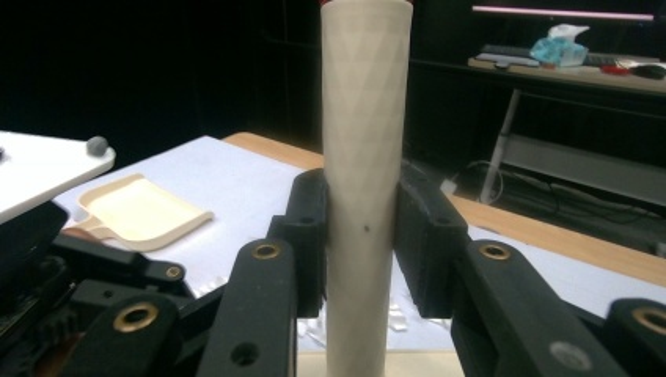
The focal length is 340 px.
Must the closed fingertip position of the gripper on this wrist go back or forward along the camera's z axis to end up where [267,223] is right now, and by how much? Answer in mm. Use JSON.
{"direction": "forward", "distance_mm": 333}

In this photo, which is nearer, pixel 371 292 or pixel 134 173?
pixel 371 292

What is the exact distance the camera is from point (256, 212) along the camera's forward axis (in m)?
0.47

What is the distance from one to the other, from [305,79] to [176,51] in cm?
59.8

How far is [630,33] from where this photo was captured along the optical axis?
122.5 cm

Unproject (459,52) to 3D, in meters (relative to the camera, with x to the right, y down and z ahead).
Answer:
(0.518, -0.554, 1.388)

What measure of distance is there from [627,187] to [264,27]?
163.7 cm

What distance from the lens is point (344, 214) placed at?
0.303ft

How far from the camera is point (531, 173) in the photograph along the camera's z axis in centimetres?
166.0

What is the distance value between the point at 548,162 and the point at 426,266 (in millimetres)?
1717

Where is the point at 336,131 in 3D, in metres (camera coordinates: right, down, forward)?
(0.001, -0.015, 0.088)

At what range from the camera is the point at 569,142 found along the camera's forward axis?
142.9 centimetres

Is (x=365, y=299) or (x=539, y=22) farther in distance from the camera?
(x=539, y=22)

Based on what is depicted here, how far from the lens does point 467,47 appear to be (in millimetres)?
1367

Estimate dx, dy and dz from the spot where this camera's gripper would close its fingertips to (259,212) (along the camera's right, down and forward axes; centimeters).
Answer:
(-10.8, 2.7, 35.4)

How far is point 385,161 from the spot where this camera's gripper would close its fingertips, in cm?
2.8

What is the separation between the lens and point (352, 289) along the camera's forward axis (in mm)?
99

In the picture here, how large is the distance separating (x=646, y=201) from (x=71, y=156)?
2.04 meters

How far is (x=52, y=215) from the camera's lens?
0.13m

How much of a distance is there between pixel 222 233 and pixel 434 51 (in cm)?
131.7

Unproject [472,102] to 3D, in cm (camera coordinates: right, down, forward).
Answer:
(66.3, -40.5, 161.7)

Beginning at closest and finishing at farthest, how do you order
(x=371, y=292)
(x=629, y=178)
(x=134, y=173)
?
(x=371, y=292) → (x=134, y=173) → (x=629, y=178)

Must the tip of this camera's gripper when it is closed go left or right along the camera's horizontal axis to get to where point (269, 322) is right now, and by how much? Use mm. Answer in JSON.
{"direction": "left", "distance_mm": 19}

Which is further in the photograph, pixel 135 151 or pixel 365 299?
pixel 135 151

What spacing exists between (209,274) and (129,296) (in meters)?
0.24

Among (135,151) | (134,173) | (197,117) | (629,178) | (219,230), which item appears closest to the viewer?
(219,230)

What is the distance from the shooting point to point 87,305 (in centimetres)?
12.7
